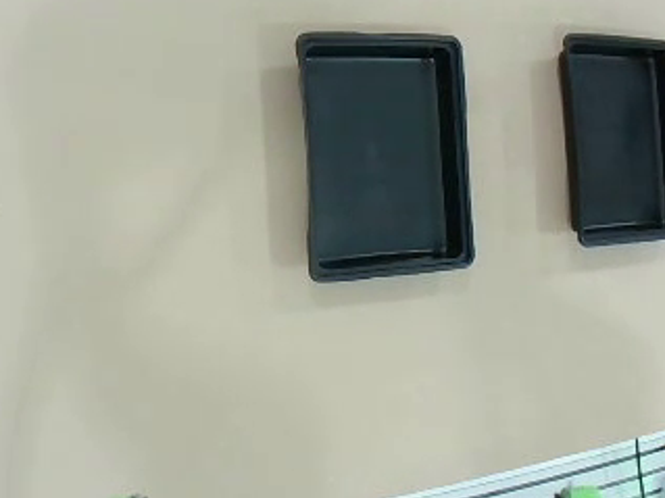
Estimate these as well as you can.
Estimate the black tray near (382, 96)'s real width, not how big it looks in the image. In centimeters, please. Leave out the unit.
12.9
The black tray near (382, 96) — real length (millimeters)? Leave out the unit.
189
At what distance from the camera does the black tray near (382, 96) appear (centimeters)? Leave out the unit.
60.1
